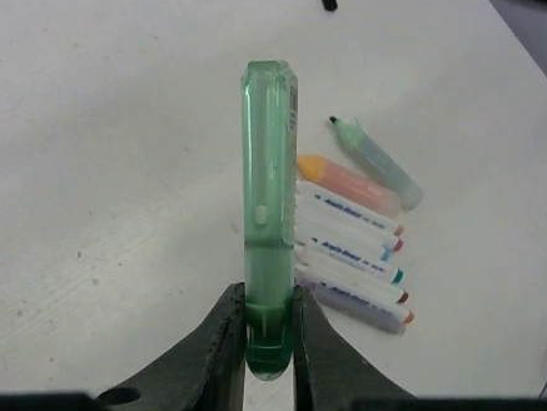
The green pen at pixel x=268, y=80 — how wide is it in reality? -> about 0.5 inches
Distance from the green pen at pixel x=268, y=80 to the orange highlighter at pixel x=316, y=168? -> about 9.9 inches
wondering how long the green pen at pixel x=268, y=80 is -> about 3.3 inches
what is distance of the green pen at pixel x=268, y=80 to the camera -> about 4.8 inches
